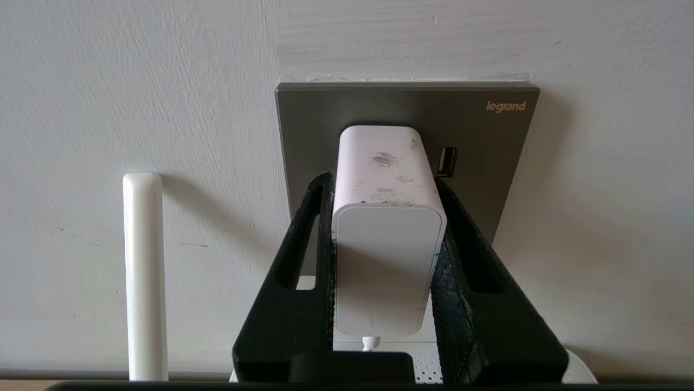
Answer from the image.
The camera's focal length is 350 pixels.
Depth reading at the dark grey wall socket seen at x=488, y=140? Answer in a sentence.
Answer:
From the look of it, the dark grey wall socket seen at x=488, y=140 is 0.125 metres from the camera.
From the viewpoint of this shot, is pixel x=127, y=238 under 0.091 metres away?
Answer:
no
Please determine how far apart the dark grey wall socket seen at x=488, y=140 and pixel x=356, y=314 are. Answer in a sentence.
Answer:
The real-world distance between the dark grey wall socket seen at x=488, y=140 and pixel x=356, y=314 is approximately 0.076 metres.
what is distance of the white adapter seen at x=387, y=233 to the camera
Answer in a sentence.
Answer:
The distance from the camera to the white adapter seen at x=387, y=233 is 0.095 metres.
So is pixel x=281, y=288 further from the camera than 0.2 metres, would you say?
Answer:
no
